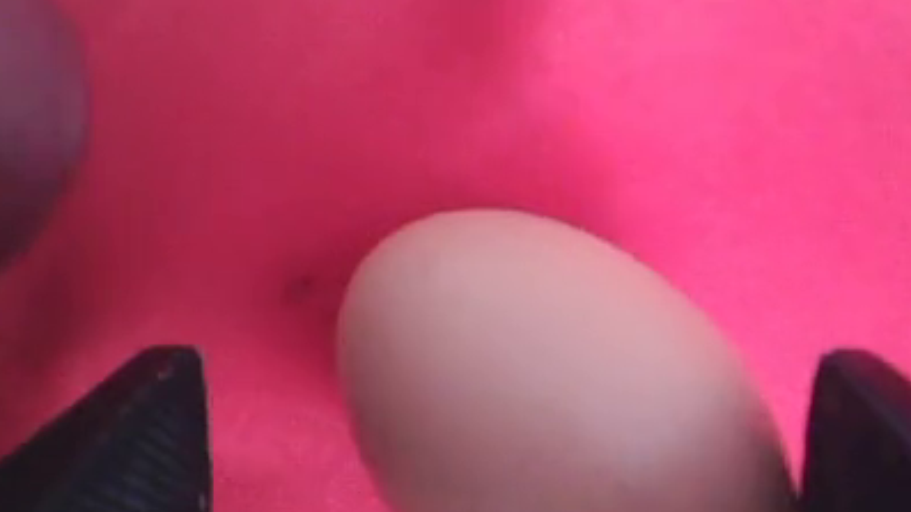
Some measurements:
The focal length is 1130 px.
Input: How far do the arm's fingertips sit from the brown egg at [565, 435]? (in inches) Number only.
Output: 0.3
